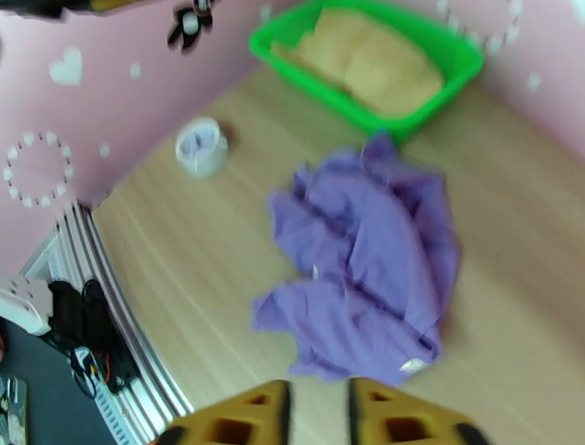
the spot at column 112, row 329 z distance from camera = 45cm
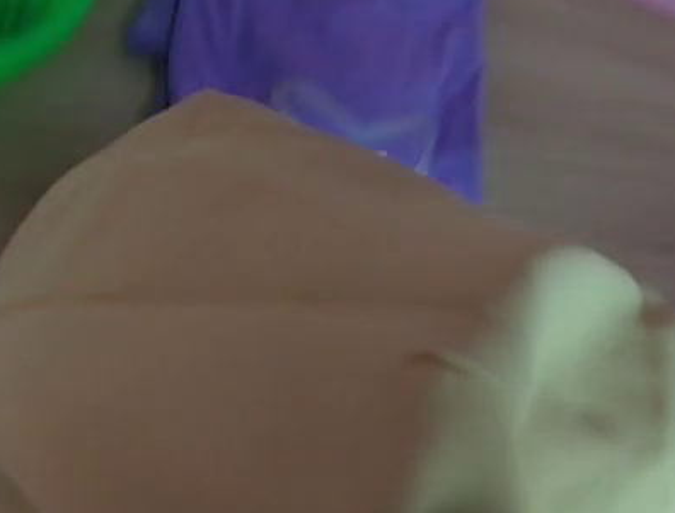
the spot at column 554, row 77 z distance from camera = 59cm
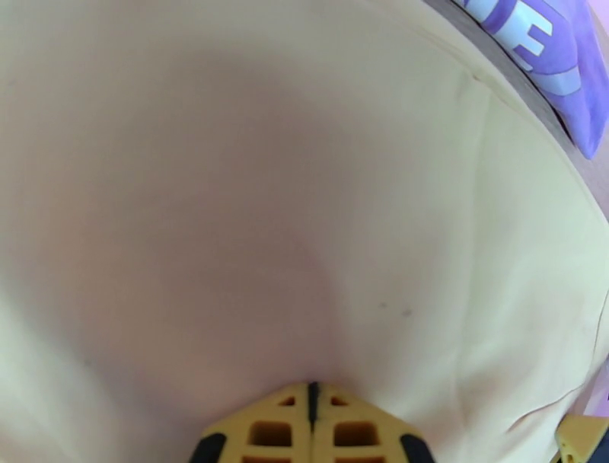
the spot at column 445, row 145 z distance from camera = 10cm
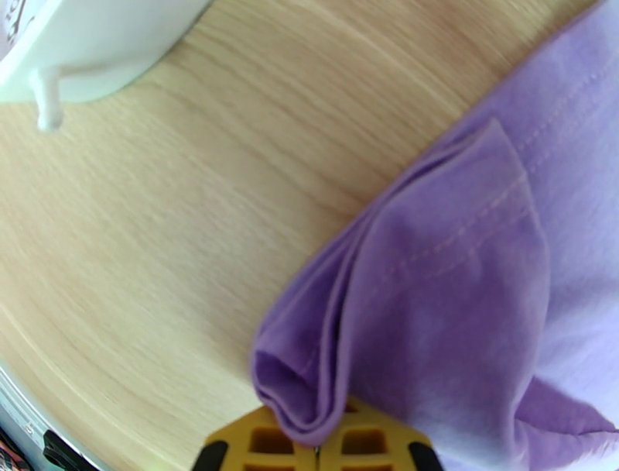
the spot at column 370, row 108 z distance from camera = 7cm
